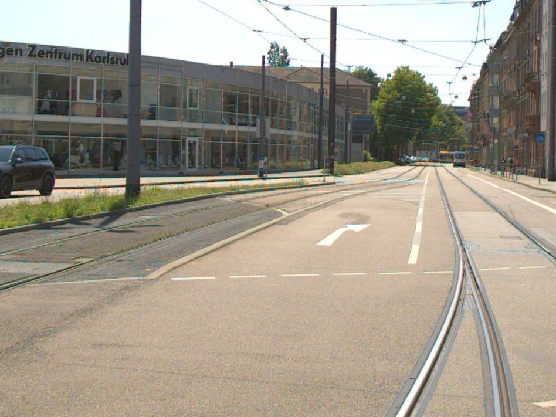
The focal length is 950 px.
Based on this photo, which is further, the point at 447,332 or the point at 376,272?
the point at 376,272

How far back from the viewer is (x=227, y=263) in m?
13.0

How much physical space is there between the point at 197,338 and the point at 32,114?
49.1m

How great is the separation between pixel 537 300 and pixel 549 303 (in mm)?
182

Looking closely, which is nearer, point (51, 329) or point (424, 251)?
point (51, 329)

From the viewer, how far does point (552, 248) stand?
17.0 metres

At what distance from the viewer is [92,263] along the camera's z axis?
13.3 metres

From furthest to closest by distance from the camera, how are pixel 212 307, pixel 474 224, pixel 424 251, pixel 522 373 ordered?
1. pixel 474 224
2. pixel 424 251
3. pixel 212 307
4. pixel 522 373

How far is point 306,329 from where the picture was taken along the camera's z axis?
855cm

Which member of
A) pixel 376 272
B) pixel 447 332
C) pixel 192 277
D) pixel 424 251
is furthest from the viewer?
pixel 424 251

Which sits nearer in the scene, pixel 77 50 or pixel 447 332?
pixel 447 332

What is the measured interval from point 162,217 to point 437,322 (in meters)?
14.1

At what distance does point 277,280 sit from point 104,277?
2.08 m

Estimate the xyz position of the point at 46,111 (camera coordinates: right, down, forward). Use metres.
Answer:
(-13.77, -5.52, 56.63)

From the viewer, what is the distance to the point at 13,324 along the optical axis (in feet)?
27.4

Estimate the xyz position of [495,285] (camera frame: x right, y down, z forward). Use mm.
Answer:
(2699, 911, 11741)

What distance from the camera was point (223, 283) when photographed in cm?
1120

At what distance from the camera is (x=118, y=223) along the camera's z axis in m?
20.2

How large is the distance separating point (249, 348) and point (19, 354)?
1762 millimetres

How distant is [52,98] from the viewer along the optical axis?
202 feet

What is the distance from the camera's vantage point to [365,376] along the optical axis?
6.64 meters

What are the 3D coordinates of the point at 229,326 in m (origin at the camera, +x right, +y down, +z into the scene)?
(-0.43, 1.01, 8.58)

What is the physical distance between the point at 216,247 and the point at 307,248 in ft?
4.97
